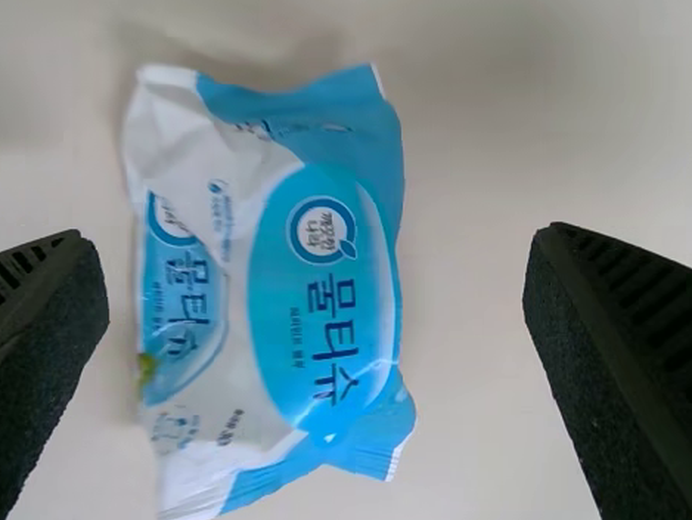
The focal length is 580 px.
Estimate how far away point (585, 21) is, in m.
0.282
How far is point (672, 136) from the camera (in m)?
0.322
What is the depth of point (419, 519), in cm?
25.1
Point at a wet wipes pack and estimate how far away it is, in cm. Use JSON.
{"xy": [264, 195], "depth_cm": 15.1}
